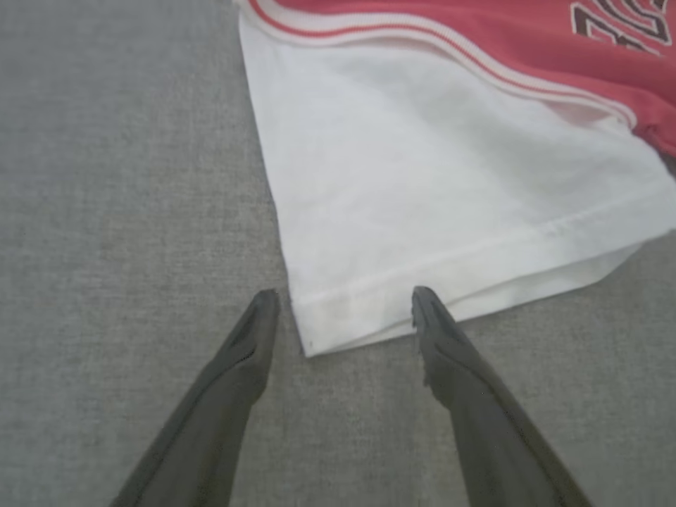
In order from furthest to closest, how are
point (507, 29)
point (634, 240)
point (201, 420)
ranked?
point (507, 29) > point (634, 240) > point (201, 420)

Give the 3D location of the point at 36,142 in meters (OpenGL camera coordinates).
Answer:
(-0.100, 0.037, -0.112)

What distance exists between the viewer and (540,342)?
11.2 cm

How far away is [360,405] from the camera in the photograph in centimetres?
10.1

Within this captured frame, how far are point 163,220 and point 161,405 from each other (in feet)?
0.18

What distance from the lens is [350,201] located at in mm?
114

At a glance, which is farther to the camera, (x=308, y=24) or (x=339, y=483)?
(x=308, y=24)

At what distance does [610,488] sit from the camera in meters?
0.10

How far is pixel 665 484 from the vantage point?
0.352 ft

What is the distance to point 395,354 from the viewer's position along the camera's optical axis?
10.5cm

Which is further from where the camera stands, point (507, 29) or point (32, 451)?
point (507, 29)

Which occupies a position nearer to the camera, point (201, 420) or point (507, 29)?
point (201, 420)

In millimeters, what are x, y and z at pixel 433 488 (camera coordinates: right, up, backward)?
(29, -70, -98)

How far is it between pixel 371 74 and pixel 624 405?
14.7 centimetres

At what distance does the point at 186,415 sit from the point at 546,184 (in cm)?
12.7

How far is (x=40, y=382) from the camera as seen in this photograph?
0.09 meters

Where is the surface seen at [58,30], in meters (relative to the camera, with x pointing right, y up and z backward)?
(-0.107, 0.085, -0.130)

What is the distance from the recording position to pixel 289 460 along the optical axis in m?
0.10

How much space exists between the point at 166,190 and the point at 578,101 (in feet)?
0.49

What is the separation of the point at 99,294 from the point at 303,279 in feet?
0.20

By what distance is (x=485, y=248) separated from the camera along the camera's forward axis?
112 millimetres

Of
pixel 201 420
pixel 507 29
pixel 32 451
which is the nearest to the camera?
pixel 201 420
